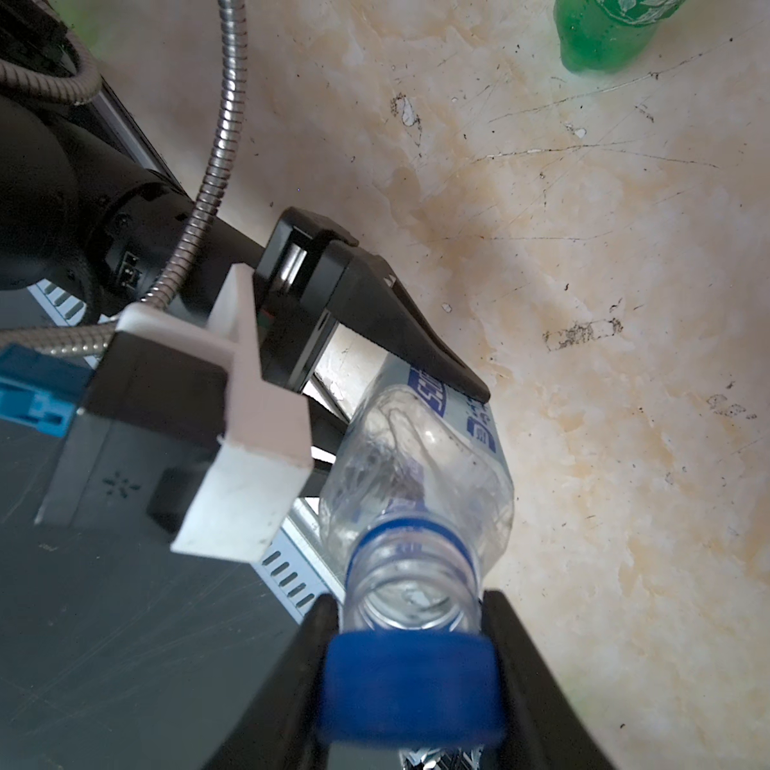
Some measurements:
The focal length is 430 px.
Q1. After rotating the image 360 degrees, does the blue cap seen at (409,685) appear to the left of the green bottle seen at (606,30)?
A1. yes

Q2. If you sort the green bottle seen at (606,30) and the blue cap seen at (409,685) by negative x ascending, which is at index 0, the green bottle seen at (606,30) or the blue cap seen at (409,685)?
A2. the green bottle

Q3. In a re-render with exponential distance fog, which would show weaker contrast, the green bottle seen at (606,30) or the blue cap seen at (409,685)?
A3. the green bottle

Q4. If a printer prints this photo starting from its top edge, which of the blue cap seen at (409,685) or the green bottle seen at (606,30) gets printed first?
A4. the green bottle

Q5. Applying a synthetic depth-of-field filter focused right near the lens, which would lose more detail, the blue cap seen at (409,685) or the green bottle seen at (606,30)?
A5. the green bottle

